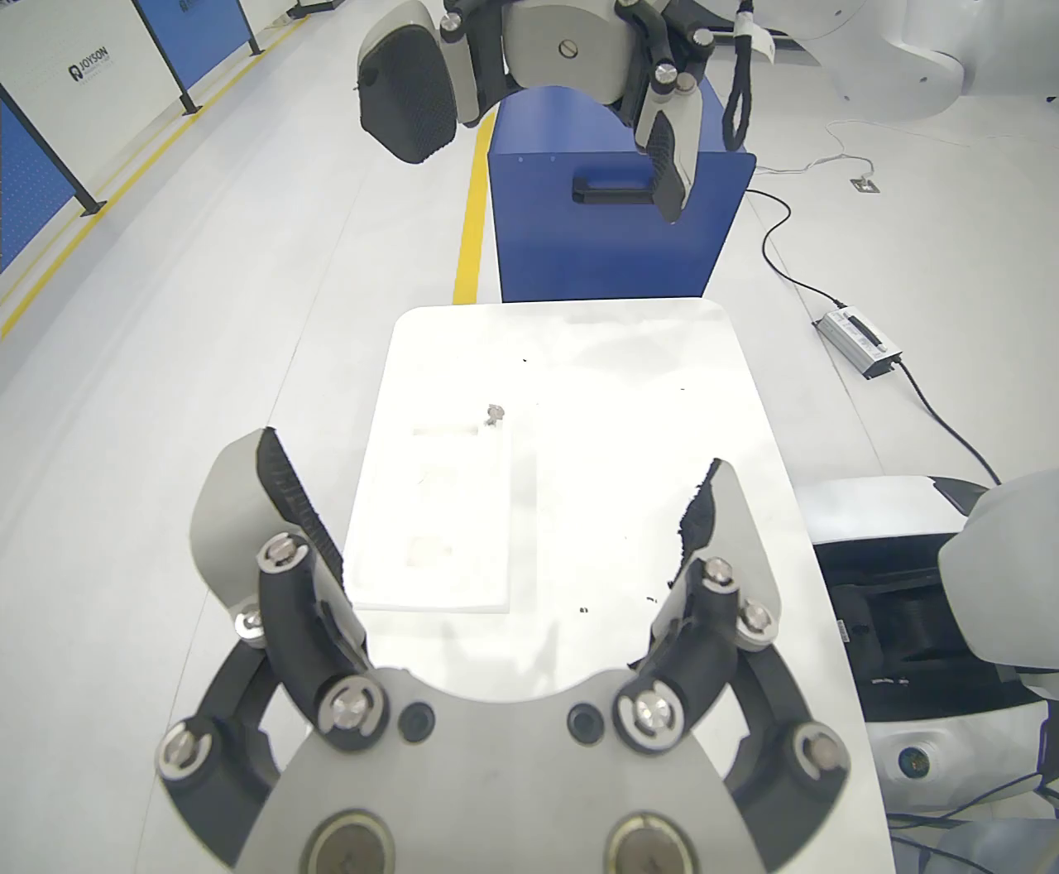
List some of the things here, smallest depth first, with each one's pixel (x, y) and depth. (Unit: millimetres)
small gray object: [653, 713], 55 mm
small gray object: [817, 750], 57 mm
small gray object: [755, 617], 75 mm
small gray object: [665, 73], 142 mm
blue metal cabinet: [551, 245], 714 mm
silver power adapter: [872, 353], 1284 mm

